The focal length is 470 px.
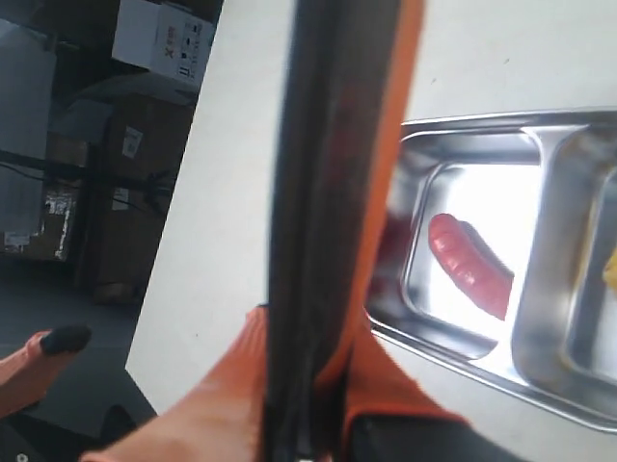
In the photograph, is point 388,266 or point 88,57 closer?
point 388,266

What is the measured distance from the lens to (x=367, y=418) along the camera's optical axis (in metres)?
0.070

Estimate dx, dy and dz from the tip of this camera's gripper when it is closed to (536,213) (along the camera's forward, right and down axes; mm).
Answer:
(152, 131, -31)

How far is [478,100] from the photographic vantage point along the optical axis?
375 millimetres

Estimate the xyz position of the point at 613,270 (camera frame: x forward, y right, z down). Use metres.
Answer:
(0.246, 0.157, 0.031)

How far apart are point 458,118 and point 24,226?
1.735 m

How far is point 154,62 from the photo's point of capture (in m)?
1.474

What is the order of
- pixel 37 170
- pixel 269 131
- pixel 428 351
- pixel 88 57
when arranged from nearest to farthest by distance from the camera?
pixel 428 351
pixel 269 131
pixel 37 170
pixel 88 57

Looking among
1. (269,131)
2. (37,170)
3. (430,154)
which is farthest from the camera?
(37,170)

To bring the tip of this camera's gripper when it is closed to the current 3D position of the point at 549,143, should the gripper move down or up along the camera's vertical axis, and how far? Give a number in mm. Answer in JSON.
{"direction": "up", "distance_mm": 69}

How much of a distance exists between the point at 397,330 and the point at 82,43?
2076 millimetres

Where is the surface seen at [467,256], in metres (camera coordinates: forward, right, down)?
(0.337, 0.113, 0.032)

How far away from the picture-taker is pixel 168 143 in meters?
1.788

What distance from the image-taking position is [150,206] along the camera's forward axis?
1712mm

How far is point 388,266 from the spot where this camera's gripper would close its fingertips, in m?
0.279

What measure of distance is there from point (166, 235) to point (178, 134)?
3.463 feet

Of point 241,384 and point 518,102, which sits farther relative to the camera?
point 518,102

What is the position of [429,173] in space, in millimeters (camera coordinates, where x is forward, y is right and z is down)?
(391, 101, -31)

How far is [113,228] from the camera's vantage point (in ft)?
5.673

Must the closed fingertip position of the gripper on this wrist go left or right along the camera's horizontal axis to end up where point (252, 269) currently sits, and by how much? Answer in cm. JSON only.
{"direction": "left", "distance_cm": 6.7}

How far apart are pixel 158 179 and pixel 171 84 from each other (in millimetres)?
342

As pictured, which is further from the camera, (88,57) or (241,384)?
(88,57)

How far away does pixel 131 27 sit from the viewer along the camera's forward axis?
1.419 metres

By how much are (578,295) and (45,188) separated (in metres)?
1.743

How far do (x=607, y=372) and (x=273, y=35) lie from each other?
0.556 m

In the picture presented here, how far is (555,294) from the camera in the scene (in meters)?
0.284

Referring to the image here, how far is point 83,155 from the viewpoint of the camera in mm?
1791
